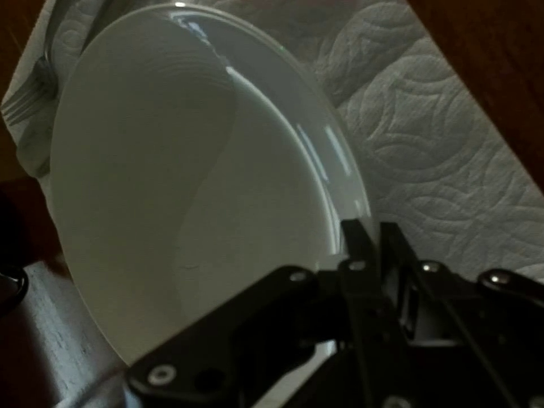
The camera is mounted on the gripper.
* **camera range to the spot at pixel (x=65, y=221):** 25.0 centimeters
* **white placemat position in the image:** (x=437, y=141)
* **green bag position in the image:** no green bag in this image
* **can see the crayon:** nope
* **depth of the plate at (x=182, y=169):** 22.5 centimeters
